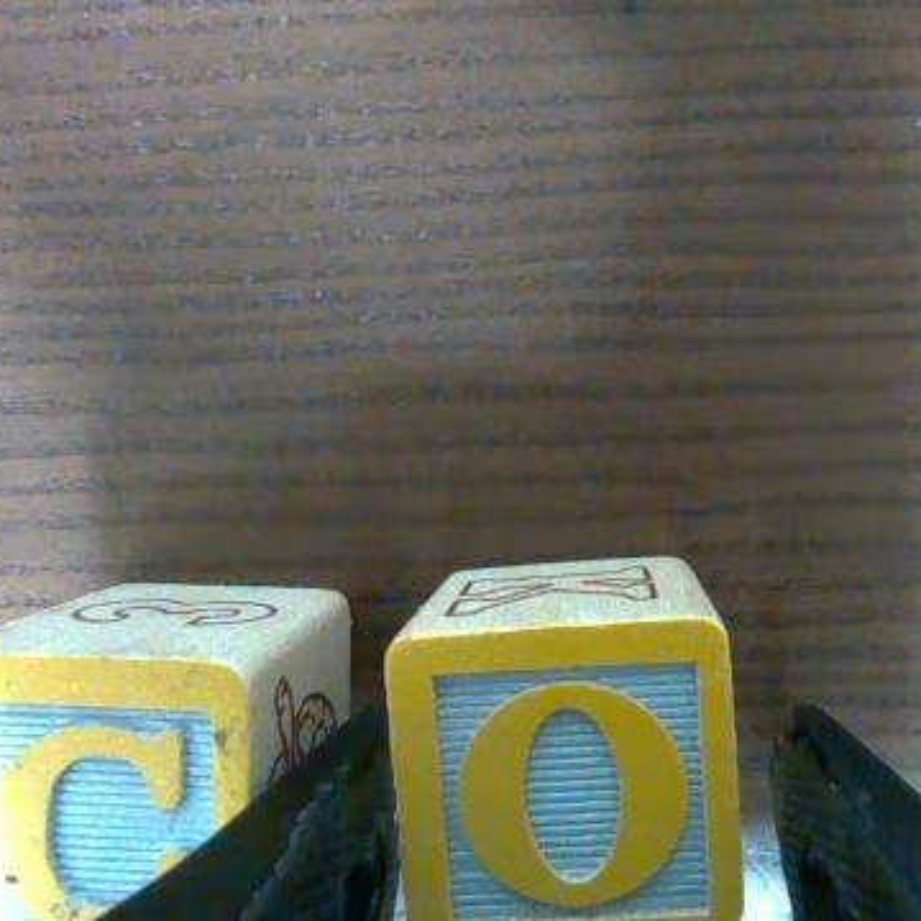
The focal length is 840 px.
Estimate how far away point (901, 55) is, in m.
0.10
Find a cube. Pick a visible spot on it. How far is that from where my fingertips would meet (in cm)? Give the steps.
Where the fingertips would meet: pixel (573, 755), depth ~ 9.5 cm
Cube: pixel (561, 694), depth ~ 7.0 cm
Forward = object depth - fingertip depth = 7.0 - 9.5 = -2.5 cm
Right of the fingertips ~ -0.1 cm
Down from the fingertips ~ -1.4 cm
Straight-line distance = sqrt(forward**2 + right**2 + down**2) = sqrt((-2.5)**2 + (-0.1)**2 + (-1.4)**2) = 2.9 cm
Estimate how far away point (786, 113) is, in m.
0.10
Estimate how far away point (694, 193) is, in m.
0.10
